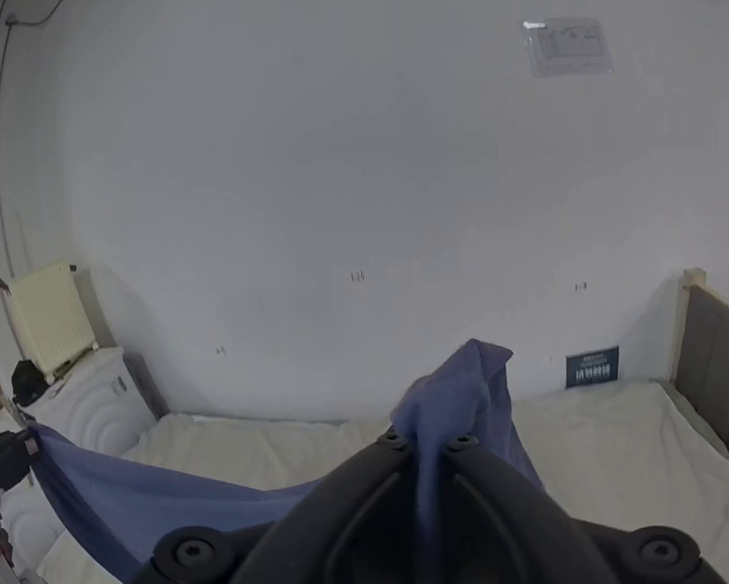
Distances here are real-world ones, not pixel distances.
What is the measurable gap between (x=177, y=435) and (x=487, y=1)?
1754 millimetres

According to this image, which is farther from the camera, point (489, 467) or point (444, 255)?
point (444, 255)

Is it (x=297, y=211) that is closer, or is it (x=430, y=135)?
(x=430, y=135)

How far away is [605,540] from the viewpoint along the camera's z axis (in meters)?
0.044

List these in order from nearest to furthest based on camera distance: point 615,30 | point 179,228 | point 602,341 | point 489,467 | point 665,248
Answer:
point 489,467, point 615,30, point 665,248, point 602,341, point 179,228

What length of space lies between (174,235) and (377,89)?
2.836 ft

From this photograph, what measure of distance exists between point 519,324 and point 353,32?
3.007 ft

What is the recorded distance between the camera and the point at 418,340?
0.932m

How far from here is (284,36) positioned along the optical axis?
2.387 ft

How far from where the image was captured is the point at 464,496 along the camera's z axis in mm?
71

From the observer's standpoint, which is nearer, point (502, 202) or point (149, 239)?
point (502, 202)

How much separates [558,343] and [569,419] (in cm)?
22.7

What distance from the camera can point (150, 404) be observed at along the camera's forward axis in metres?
1.398

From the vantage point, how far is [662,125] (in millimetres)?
515

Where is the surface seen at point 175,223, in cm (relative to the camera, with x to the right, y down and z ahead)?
(-69.6, -23.4, 105.9)

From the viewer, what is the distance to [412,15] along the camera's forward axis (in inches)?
24.46

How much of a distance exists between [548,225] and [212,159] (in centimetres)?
101.3

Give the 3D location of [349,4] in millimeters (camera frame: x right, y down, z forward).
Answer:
(-82, -758, 648)

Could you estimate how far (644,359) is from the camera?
2.433ft

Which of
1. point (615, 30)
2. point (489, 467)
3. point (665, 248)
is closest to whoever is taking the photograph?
point (489, 467)

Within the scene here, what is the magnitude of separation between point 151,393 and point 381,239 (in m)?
1.470

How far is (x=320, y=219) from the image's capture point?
2.920 ft

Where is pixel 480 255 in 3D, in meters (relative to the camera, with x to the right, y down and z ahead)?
(0.298, -0.095, 0.797)
